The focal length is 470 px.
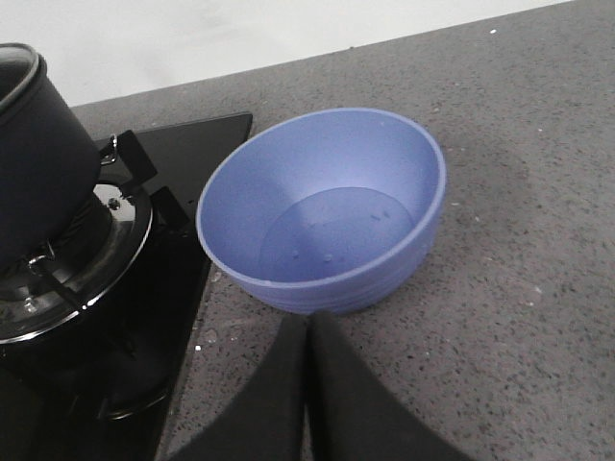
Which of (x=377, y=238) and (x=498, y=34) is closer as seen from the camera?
(x=377, y=238)

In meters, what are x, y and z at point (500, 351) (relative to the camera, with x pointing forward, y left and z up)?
(0.252, -0.100, -0.070)

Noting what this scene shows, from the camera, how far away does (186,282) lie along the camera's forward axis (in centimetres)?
34.1

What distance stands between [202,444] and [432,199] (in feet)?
0.705

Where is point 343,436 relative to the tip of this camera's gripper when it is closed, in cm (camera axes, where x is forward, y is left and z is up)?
(-5.2, -0.4, 0.2)

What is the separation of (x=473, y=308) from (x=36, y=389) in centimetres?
28.1

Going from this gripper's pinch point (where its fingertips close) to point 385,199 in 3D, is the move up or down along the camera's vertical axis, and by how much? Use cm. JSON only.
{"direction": "up", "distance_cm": 4.6}

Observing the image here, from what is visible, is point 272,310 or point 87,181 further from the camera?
point 87,181

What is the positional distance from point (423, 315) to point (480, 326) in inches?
1.26

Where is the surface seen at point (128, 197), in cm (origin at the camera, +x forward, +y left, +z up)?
(41.4, 16.0, 2.0)

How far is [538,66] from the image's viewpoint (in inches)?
16.48

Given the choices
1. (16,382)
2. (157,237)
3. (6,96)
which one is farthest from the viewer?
(157,237)

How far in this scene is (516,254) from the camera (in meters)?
0.289

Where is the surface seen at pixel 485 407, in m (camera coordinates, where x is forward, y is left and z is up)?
(0.235, -0.086, -0.093)

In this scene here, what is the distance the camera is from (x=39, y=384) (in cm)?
31.1

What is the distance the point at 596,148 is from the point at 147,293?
1.104ft

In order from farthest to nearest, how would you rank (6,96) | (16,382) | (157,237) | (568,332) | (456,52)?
(456,52) > (157,237) > (16,382) > (6,96) > (568,332)

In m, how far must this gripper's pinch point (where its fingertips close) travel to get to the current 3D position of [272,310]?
0.196

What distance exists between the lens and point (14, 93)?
0.279 meters

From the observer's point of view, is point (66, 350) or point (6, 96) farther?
point (66, 350)

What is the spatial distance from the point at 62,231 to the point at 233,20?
0.309 m

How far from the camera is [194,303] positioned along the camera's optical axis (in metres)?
0.328

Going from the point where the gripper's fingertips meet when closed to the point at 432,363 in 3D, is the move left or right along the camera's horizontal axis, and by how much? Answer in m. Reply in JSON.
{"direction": "right", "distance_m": 0.065}

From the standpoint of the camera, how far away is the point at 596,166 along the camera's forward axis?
0.322 meters

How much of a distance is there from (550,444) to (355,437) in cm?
19.7

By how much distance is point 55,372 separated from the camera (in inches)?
12.43

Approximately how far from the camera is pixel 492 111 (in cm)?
39.1
